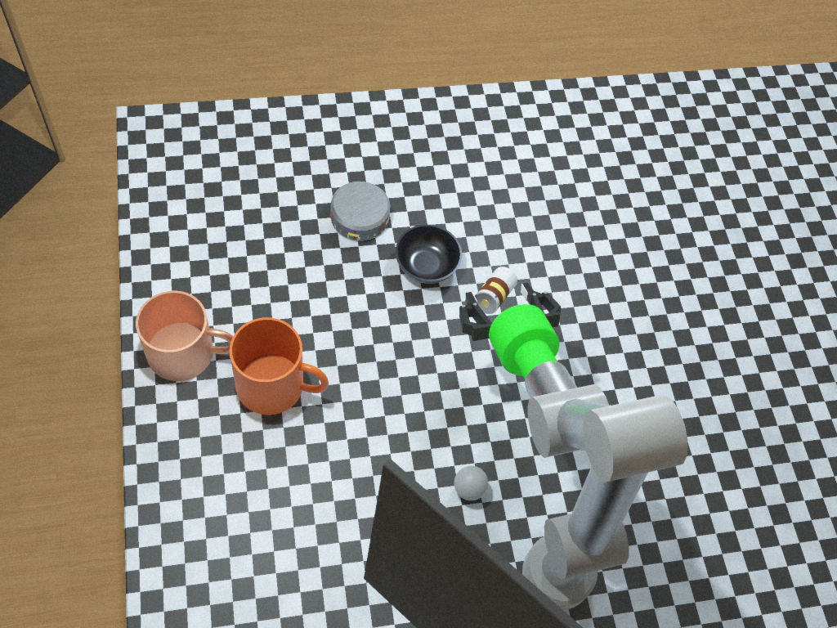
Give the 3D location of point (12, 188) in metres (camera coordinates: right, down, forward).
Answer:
(-0.933, -0.288, 2.240)

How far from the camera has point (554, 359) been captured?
1.102m

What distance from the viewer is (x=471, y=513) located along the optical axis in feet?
4.011

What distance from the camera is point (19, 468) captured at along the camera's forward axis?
194.7 cm

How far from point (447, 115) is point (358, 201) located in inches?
9.50

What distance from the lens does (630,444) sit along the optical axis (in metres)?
0.847

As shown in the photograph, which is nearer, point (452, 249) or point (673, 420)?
point (673, 420)

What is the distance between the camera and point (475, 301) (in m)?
1.200

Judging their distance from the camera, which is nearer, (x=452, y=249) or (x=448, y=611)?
(x=448, y=611)

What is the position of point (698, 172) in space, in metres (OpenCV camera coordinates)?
(0.436, -0.221, 1.519)

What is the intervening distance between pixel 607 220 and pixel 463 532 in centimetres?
82.9

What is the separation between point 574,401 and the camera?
1.013 metres

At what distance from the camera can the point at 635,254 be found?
4.702ft

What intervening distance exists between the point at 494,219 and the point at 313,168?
0.923ft

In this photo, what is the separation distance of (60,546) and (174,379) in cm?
80.4

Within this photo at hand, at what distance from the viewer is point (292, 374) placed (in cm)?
118.8

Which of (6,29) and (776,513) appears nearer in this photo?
(776,513)

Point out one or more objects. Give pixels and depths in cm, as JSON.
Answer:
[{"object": "can", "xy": [360, 211], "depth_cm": 138.4}, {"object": "mug", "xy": [176, 330], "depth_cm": 130.2}]
